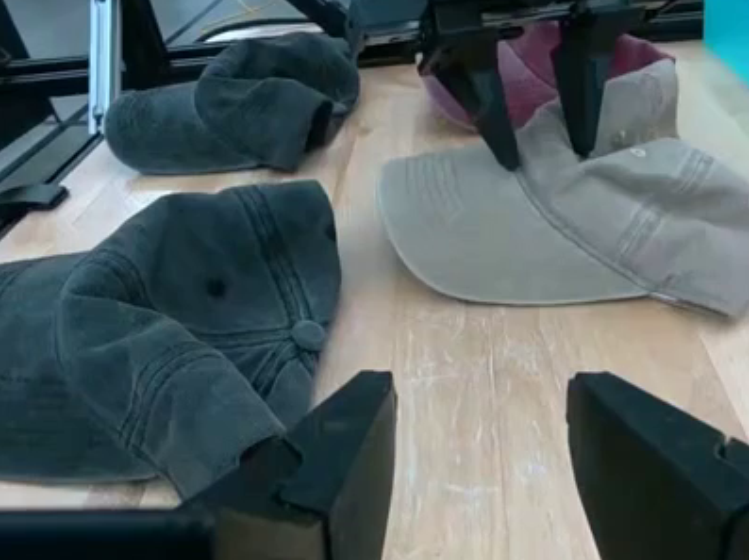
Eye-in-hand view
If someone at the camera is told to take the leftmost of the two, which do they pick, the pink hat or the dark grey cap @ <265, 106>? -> The dark grey cap.
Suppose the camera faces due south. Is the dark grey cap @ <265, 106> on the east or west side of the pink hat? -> East.
